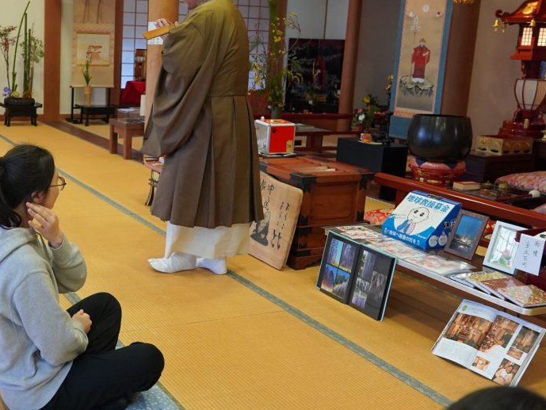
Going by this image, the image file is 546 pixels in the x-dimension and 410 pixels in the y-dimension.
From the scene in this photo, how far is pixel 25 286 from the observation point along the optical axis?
2093 millimetres

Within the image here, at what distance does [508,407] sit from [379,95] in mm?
10855

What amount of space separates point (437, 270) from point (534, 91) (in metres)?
4.07

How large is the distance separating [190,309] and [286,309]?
0.45 m

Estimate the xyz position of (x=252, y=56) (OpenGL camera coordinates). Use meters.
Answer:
(-0.28, 2.00, -10.15)

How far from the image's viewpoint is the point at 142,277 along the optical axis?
384 centimetres

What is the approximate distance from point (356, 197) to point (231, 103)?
3.27 ft

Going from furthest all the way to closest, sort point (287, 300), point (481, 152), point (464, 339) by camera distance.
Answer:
point (481, 152)
point (287, 300)
point (464, 339)

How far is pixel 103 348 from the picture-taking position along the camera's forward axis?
2.48 m

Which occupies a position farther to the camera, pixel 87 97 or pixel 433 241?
pixel 87 97

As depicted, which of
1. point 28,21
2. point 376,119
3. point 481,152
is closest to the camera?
point 481,152

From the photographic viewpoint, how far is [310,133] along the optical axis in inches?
290

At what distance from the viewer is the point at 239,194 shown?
3912 mm

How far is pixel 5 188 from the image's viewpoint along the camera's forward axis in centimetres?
220

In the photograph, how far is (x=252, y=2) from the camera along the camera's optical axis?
11.8 metres

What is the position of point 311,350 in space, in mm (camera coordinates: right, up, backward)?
(157, -591, -3066)

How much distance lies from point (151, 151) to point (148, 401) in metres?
1.69

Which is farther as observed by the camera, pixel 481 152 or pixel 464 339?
pixel 481 152

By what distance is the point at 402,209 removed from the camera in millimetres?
3716

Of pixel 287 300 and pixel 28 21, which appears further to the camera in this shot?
pixel 28 21

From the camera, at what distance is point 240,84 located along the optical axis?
3.86m

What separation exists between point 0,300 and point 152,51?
493 centimetres

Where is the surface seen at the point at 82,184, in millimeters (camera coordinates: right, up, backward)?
(-1553, 168, -6143)
